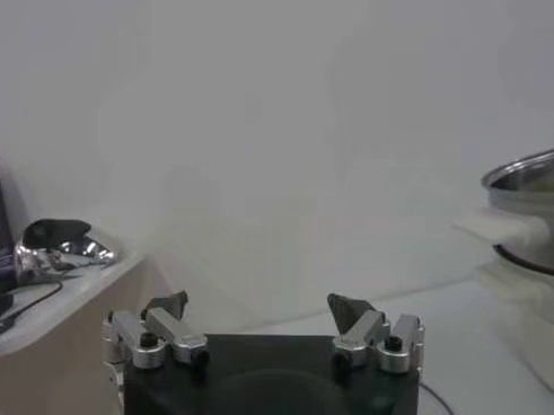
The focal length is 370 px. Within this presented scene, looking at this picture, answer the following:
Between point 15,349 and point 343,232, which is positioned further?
point 343,232

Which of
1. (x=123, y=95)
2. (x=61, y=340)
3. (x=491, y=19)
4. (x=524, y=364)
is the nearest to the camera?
(x=524, y=364)

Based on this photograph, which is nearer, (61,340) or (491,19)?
(491,19)

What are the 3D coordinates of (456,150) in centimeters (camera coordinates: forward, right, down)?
(65.4, 30.3, -9.7)

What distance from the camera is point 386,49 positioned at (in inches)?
24.97

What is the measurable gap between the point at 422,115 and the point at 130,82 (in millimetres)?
525

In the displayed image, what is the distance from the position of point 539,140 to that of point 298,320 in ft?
1.675

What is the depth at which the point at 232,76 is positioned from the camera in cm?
65.8

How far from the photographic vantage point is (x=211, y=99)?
0.667m

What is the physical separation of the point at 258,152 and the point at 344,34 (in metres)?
0.245

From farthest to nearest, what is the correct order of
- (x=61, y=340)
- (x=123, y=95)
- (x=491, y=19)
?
(x=61, y=340) > (x=123, y=95) > (x=491, y=19)

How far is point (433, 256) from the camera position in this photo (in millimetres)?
686

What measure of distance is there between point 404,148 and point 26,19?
2.421 feet

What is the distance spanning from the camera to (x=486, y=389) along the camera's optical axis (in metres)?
0.431

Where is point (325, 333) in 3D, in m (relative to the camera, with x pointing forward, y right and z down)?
(0.631, 0.080, 0.211)

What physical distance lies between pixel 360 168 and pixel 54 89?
59.7 cm

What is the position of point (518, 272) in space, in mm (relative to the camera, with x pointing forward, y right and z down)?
(372, 230, 62)

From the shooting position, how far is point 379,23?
62.8cm

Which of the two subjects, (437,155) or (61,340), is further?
(61,340)

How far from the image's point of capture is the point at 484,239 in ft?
1.161

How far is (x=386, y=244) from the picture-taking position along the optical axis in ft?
2.260

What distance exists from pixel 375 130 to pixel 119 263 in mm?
512

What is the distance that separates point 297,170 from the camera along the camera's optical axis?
679 mm
